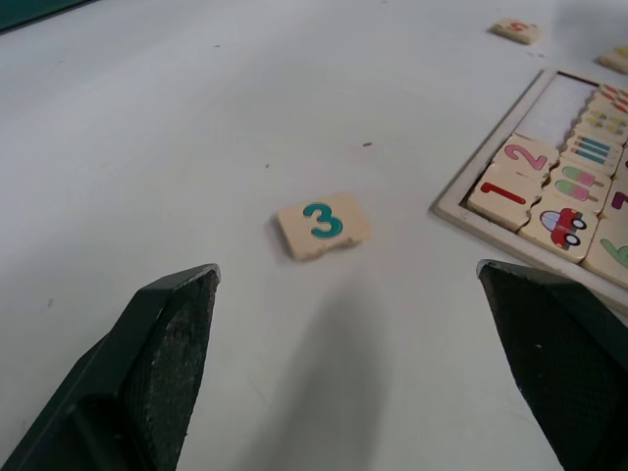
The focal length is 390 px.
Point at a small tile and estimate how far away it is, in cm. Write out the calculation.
Location: (502, 196)
Opposite edges: (478, 182), (529, 209)
Size in the image = √((529 − 478)² + (209 − 182)²) = 58 px
Actual size ≈ 2.6 cm
Distance = focal length × actual size ÷ size in the image = 390 × 2.6 ÷ 58 = 17.5 cm
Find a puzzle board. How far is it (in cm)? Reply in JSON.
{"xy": [565, 118], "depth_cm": 24.3}
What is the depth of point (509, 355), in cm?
8.8
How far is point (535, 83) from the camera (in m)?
0.271
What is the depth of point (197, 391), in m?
0.086
